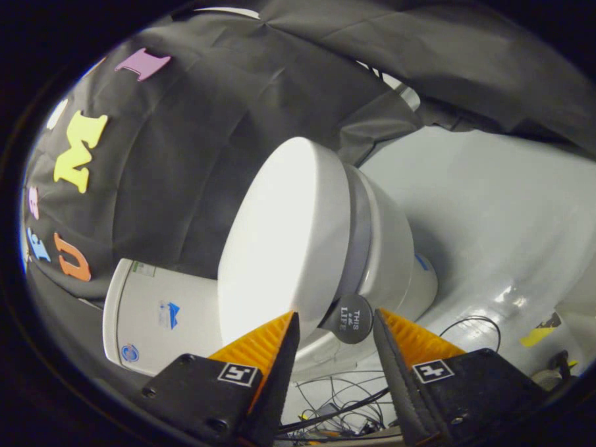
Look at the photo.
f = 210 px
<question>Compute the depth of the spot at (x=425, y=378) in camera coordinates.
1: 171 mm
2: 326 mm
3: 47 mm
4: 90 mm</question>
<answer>3: 47 mm</answer>
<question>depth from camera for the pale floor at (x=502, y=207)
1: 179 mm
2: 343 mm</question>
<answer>2: 343 mm</answer>
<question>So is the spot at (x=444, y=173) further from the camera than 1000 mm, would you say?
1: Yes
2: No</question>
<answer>2: No</answer>
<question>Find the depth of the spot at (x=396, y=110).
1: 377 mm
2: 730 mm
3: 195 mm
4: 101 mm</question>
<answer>2: 730 mm</answer>
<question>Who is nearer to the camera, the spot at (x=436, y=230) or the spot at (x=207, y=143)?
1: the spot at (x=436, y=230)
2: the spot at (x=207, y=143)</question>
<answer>1: the spot at (x=436, y=230)</answer>
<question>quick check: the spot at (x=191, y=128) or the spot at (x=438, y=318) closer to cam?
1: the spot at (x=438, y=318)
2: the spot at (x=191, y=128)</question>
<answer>1: the spot at (x=438, y=318)</answer>
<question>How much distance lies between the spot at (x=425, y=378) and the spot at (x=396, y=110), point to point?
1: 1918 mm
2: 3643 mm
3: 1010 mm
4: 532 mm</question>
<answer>3: 1010 mm</answer>
